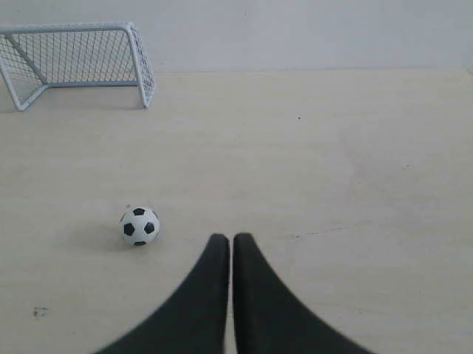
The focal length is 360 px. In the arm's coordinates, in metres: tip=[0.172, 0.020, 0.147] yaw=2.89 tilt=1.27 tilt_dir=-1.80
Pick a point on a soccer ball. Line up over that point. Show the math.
Soccer ball: pixel (139, 225)
Spot straight below the gripper: below the picture
Error right in the picture: about -0.091 m
Error up in the picture: about 0.149 m
Picture right, in the arm's axes = (cos(yaw), sin(yaw)) = (cos(2.89), sin(2.89)) = (-0.969, 0.249)
Picture up, in the arm's axes = (-sin(yaw), cos(yaw)) = (-0.249, -0.969)
Move = error right * picture right + error up * picture up = -0.091 * (-0.969, 0.249) + 0.149 * (-0.249, -0.969) = (0.051, -0.167) m
Target = tip + move = (0.172, 0.020) + (0.051, -0.167) = (0.223, -0.147) m
Length of the move = sqrt(0.051^2 + (-0.167)^2) = 0.175 m
Already lined up (within 0.02 m)? 0.175 >= 0.02, so no
